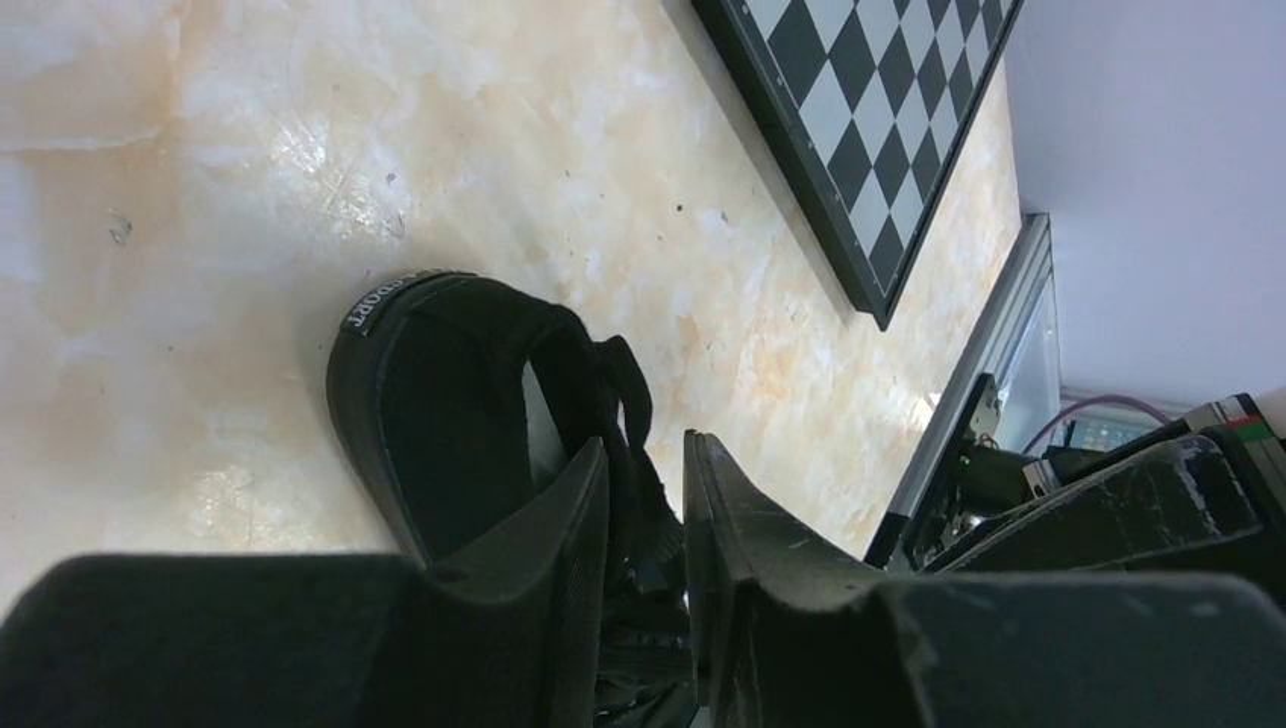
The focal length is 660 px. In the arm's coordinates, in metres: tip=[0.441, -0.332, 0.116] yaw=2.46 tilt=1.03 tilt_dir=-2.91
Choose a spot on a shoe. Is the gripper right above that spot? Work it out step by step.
Shoe: at (475, 385)
Spot straight below the gripper: (449, 396)
Error right in the image ≈ -0.024 m, after correcting for the viewing angle (in raw pixels, the point is right of the landing spot)
Error up in the image ≈ 0.013 m
Image right, in the arm's axes = (cos(yaw), sin(yaw)) = (cos(2.46), sin(2.46)) = (-0.777, 0.630)
Image up, in the arm's axes = (-sin(yaw), cos(yaw)) = (-0.630, -0.777)
Move = error right · image right + error up · image up = -0.024 · (-0.777, 0.630) + 0.013 · (-0.630, -0.777) = (0.010, -0.025) m
Target = tip + move = (0.441, -0.332) + (0.010, -0.025) = (0.451, -0.357) m
Distance to move = √(0.010² + (-0.025)²) = 0.027 m
Lined up (within 0.02 m)? 0.027 ≥ 0.02, so no
